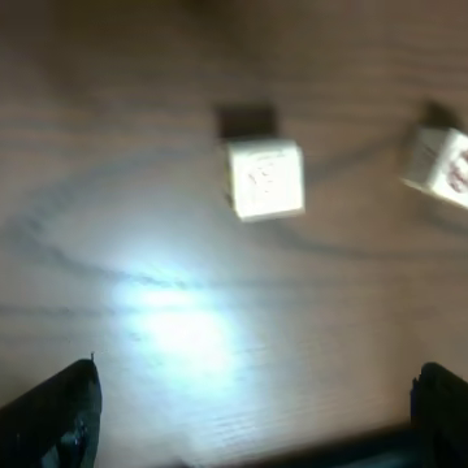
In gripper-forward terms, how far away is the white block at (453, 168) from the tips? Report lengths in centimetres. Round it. roughly 13 cm
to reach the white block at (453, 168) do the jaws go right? yes
